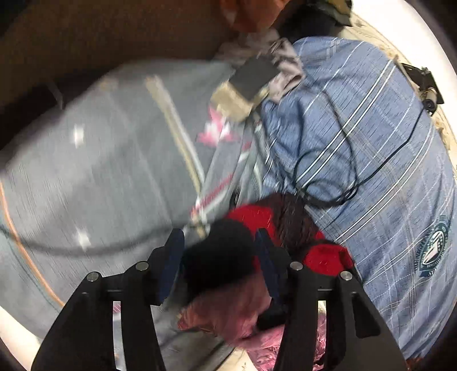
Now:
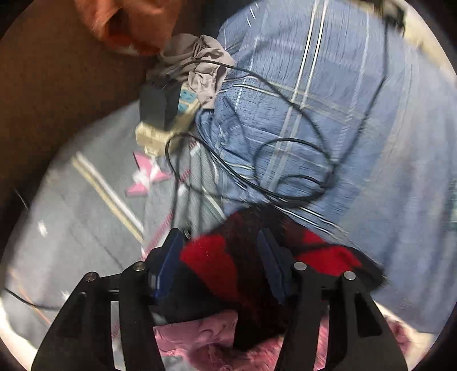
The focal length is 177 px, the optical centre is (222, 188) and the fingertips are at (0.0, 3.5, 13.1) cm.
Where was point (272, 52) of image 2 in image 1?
[343, 86]
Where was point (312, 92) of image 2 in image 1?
[358, 128]
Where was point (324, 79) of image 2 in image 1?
[370, 123]
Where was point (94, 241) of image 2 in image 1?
[149, 174]
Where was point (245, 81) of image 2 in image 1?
[318, 96]
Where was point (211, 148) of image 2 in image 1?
[267, 134]
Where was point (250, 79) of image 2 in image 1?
[322, 96]
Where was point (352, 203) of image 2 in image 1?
[357, 218]
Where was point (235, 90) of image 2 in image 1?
[309, 99]
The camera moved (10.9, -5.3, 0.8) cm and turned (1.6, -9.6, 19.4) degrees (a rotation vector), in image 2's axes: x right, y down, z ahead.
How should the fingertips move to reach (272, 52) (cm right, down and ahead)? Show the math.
Same point in image 1: (343, 86)
Lens distortion: too large to triangulate
Depth ≈ 18.6 cm
Right of the camera ≈ 7.0 cm
Down from the camera ≈ -19.0 cm
From the fingertips = (right, down, depth) − fingertips = (7.0, -19.0, 18.6) − (0.0, 3.5, 13.1) = (7.0, -22.5, 5.5) cm
Is that point where the fingertips would close? no
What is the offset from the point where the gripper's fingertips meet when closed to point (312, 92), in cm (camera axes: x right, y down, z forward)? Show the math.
Same point in image 1: (358, 128)
Lens distortion: too large to triangulate
Depth ≈ 18.4 cm
Right of the camera ≈ 11.6 cm
Down from the camera ≈ -12.4 cm
From the fingertips = (right, down, depth) − fingertips = (11.6, -12.4, 18.4) − (0.0, 3.5, 13.1) = (11.6, -15.9, 5.3) cm
Is that point where the fingertips would close? no
